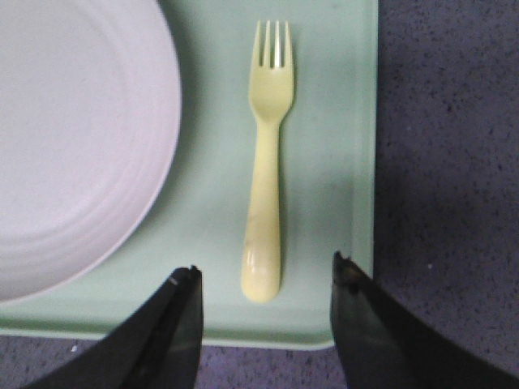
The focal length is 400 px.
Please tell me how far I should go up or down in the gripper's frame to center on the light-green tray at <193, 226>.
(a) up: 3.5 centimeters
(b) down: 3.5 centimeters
b

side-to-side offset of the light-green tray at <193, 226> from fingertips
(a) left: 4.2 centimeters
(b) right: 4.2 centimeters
a

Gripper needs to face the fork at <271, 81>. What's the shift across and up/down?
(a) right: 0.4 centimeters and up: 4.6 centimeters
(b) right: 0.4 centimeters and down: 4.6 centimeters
a

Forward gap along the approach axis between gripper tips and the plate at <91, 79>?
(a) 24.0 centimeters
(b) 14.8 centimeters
b

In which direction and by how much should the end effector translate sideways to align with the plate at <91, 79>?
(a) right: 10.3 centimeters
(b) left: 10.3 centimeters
b

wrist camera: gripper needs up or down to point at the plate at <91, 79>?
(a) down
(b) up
b

